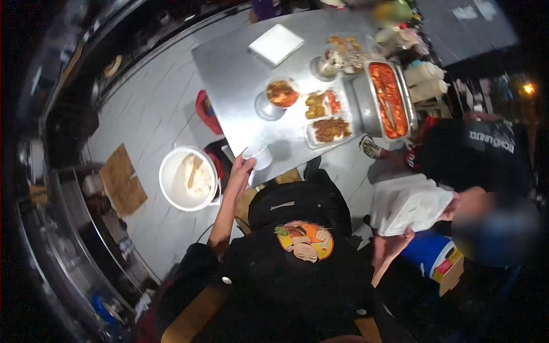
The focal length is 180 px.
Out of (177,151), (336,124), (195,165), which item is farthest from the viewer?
(195,165)

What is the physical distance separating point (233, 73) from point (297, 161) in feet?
1.382

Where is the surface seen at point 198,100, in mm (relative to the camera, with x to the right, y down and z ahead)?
(-544, -447, 1030)

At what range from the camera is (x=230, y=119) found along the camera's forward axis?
0.610m

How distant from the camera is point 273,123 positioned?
627 mm

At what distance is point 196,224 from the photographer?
4.409 ft

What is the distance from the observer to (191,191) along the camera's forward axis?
2.548 feet

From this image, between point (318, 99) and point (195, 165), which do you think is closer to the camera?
point (318, 99)

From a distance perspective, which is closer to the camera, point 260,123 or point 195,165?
point 260,123

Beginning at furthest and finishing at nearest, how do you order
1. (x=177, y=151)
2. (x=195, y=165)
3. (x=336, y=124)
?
(x=195, y=165)
(x=177, y=151)
(x=336, y=124)

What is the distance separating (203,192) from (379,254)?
0.792 meters

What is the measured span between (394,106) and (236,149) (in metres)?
0.625

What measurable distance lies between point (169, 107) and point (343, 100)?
131.9 cm

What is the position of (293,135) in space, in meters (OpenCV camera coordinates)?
(0.049, -0.112, 0.637)

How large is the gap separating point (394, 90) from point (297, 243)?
2.119 feet

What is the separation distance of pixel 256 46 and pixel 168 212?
1.471m

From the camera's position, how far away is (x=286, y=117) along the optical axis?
0.629m

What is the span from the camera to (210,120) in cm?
112.5

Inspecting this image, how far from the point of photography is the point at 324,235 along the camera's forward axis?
32.5 centimetres

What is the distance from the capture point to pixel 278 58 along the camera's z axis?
0.552m

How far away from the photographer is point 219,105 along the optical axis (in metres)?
0.599

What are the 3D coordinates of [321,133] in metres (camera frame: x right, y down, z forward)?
(0.149, -0.118, 0.611)
